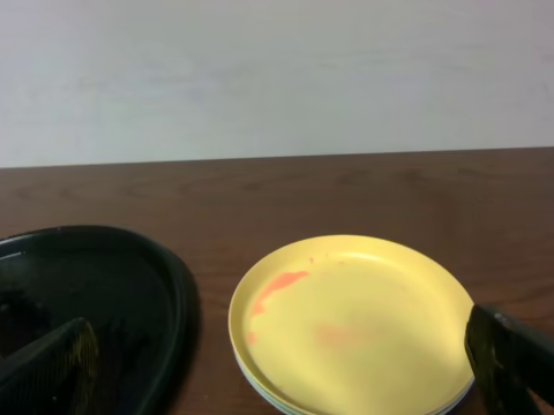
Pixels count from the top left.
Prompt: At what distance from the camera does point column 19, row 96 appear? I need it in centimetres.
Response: 61.6

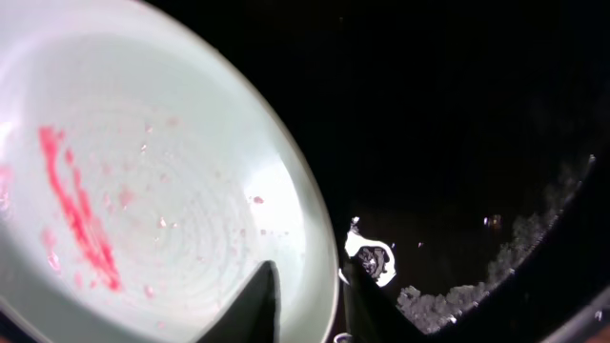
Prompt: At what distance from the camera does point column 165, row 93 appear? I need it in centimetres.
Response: 10.9

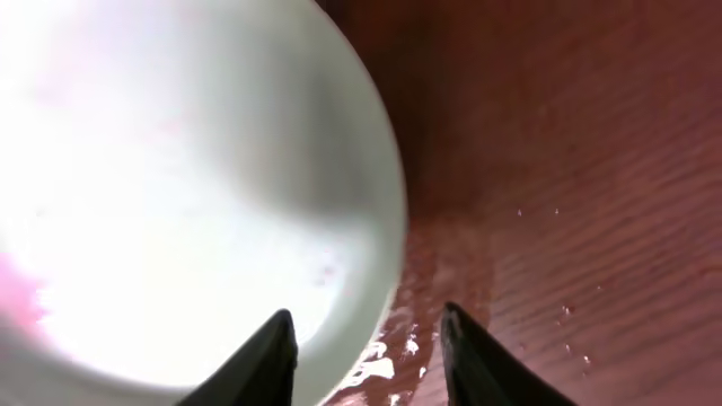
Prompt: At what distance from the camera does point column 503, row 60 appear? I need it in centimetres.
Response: 12.3

